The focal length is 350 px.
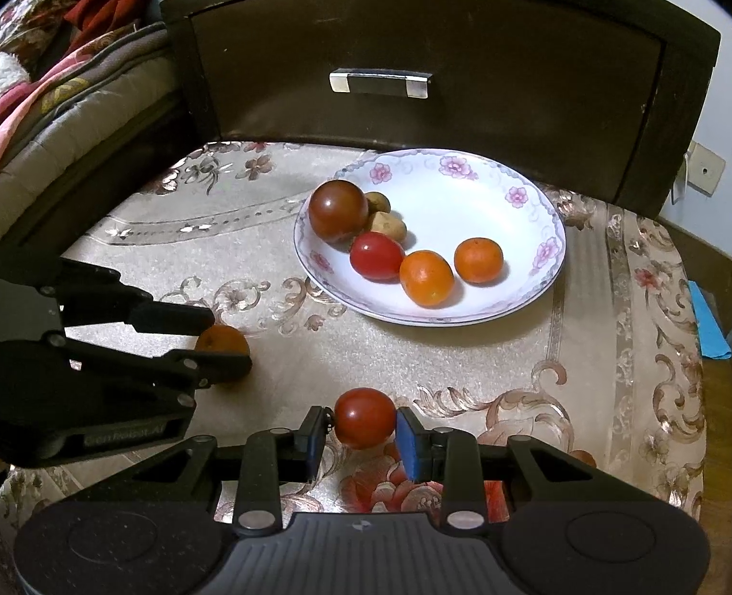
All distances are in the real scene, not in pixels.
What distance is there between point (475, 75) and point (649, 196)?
183 millimetres

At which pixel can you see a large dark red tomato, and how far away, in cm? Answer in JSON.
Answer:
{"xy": [338, 209], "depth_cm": 21.9}

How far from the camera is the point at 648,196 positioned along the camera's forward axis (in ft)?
0.76

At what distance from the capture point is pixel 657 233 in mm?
237

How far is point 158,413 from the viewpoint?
4.26 inches

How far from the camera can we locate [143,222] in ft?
1.03

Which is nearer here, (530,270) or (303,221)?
(530,270)

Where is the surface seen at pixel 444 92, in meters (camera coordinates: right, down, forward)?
(0.066, -0.177, 0.264)

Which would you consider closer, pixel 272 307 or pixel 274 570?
pixel 274 570

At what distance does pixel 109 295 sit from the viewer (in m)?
0.14

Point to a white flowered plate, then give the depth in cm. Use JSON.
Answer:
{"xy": [529, 288], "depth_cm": 18.7}

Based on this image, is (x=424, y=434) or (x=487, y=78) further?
(x=487, y=78)

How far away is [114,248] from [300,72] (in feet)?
0.83

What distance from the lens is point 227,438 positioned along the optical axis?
0.18 metres

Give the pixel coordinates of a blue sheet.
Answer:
(710, 321)

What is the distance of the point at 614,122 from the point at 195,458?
331mm

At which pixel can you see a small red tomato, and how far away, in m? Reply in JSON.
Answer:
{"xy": [376, 256], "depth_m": 0.214}

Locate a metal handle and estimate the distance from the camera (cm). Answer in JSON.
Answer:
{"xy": [380, 83], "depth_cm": 26.3}

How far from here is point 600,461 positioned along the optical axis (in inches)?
5.62

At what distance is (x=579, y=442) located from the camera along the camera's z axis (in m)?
0.15

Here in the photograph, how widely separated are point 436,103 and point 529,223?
0.442 feet

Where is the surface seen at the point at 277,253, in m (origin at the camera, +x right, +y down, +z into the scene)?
(-0.067, -0.035, 0.267)
